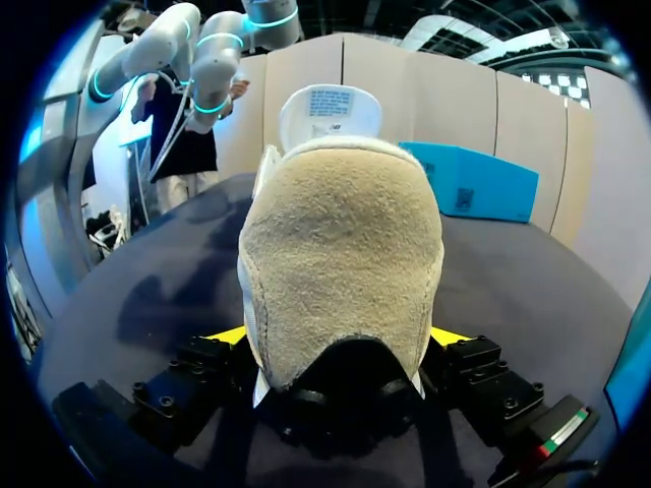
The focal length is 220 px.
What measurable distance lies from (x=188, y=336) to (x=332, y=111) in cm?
20.1

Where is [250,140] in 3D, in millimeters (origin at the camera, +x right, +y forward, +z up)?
(-832, 1686, 1019)

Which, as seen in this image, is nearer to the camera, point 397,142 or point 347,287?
point 347,287

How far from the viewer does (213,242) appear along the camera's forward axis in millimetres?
262

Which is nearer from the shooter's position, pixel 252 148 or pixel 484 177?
pixel 484 177

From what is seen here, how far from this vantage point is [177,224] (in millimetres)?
328

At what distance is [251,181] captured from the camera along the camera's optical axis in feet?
2.170

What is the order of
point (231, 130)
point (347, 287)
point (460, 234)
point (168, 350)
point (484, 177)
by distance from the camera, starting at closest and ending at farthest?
point (347, 287), point (168, 350), point (460, 234), point (484, 177), point (231, 130)

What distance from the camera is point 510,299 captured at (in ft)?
0.554

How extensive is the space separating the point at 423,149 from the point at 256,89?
184.3 cm

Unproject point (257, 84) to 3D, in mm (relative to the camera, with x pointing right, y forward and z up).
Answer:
(-752, 1420, 1513)

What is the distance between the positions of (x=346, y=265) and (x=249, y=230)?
31 mm

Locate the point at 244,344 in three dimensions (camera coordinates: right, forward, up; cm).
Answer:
(-4.4, 8.5, -4.3)

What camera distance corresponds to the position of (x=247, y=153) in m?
1.735

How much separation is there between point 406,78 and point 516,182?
1624mm

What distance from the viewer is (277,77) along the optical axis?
1.381 meters

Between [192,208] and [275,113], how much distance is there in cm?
161.7

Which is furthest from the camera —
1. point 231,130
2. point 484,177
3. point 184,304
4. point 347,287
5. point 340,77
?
point 231,130

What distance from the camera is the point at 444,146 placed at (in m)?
0.366

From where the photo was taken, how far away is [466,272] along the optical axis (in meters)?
0.215

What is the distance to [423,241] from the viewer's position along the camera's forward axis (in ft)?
0.199

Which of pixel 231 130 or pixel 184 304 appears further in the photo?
pixel 231 130

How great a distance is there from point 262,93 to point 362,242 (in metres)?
2.142
